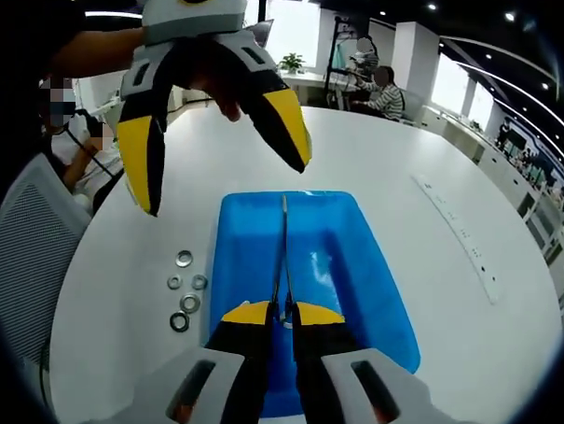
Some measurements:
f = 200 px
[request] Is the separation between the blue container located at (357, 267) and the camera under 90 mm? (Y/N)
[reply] N.
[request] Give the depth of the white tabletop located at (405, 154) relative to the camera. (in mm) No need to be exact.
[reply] Depth: 417 mm.
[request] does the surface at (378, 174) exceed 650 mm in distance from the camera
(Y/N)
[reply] N.
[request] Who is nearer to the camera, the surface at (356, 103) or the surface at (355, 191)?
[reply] The surface at (355, 191), by the look of it.
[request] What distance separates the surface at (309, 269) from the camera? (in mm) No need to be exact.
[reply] Its depth is about 179 mm.
